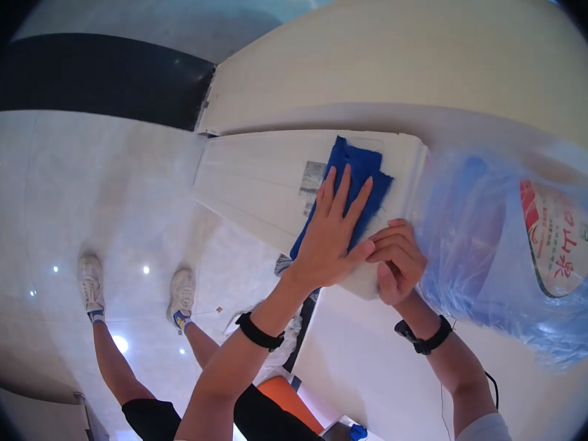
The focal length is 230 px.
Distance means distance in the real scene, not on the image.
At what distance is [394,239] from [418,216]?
54 mm

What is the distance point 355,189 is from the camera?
0.305m

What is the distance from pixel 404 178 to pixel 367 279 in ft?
0.481

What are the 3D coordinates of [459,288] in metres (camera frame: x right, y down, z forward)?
(0.206, 0.083, 0.215)

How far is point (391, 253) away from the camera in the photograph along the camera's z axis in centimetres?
24.7

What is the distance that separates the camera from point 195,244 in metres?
0.880

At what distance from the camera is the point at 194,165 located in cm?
78.9

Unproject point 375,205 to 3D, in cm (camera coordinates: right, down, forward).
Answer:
(10.9, -2.0, 29.0)

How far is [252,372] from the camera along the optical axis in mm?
282

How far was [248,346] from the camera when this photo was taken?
0.914ft

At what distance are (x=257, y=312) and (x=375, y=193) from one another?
240mm

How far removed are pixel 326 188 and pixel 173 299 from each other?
82.3cm

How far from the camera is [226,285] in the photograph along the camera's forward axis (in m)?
1.041

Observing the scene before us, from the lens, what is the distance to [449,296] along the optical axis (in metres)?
0.228

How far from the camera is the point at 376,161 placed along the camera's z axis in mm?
293

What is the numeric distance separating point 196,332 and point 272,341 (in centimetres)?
59.9

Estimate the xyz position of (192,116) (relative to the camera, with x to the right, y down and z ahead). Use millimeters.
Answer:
(-373, -386, 705)
